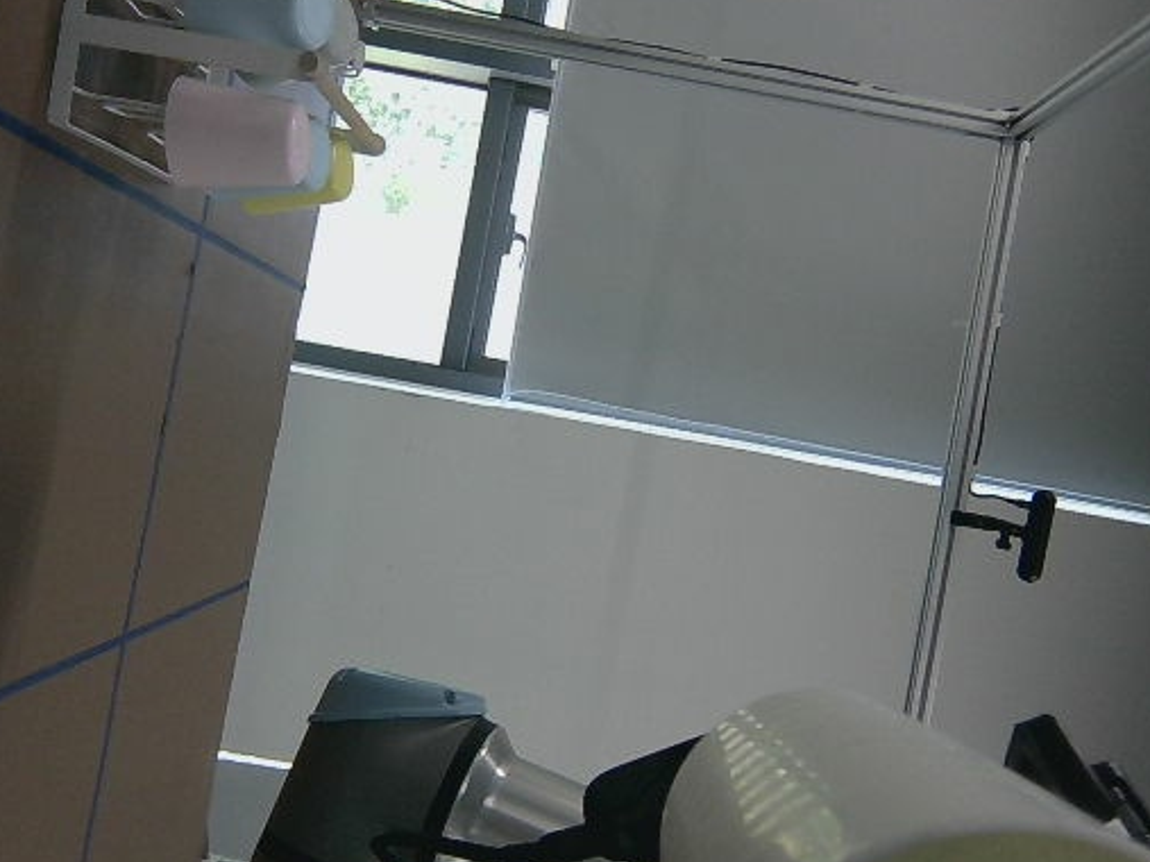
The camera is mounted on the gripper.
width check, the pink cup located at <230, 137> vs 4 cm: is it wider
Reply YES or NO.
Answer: YES
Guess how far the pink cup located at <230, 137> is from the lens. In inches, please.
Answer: 28.1 in
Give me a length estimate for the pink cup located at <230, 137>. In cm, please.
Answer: 9.8 cm
